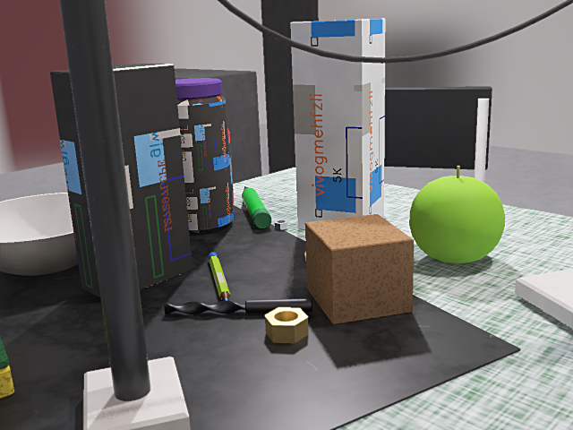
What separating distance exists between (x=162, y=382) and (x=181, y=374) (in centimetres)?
3.6

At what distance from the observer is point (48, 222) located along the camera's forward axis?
62.9 cm

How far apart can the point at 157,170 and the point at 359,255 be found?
0.181m

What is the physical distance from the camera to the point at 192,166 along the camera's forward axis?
0.612 metres

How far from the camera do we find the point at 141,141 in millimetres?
483

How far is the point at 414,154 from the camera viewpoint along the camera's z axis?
178.5 cm

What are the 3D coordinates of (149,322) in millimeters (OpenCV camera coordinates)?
(-99, 78, 452)

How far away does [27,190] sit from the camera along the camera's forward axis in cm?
430.3

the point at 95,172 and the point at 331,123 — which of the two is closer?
the point at 95,172

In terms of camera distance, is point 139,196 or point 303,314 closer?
point 303,314

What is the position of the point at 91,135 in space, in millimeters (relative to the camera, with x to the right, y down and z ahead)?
(-90, -37, 289)

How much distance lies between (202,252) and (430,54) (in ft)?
1.048

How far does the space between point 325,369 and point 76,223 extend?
23.7cm

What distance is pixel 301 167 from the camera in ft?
2.045

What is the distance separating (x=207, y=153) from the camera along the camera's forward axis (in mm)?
613

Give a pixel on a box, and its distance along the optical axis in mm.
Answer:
[359, 268], 429 mm

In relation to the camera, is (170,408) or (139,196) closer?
(170,408)

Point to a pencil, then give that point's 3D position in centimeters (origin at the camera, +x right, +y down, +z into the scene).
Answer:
[218,277], at (-5.5, 5.1, 50.6)

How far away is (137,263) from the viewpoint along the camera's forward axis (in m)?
0.501
